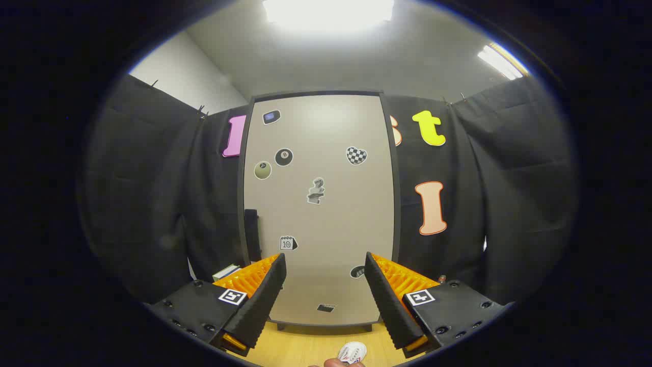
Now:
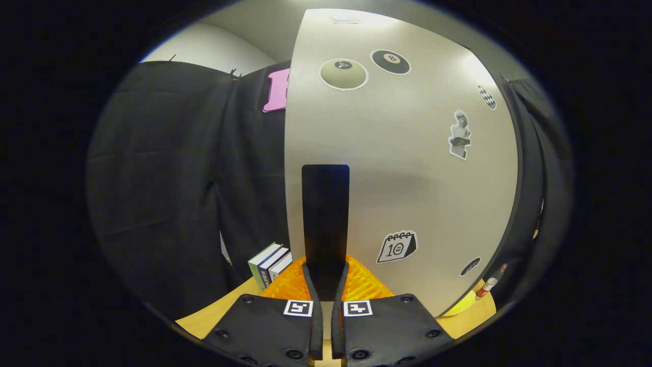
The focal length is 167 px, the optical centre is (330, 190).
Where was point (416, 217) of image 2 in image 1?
[285, 231]
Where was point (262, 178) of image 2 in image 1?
[223, 214]
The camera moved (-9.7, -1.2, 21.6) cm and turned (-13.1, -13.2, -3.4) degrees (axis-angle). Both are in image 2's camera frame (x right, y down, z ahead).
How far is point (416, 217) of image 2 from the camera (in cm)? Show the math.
Match in image 1: (285, 231)
Lens distortion: too large to triangulate
Depth by eye ~ 13.7 cm
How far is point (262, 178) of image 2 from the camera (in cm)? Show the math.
Match in image 1: (223, 214)
Lens distortion: too large to triangulate
Depth by eye ~ 56.5 cm
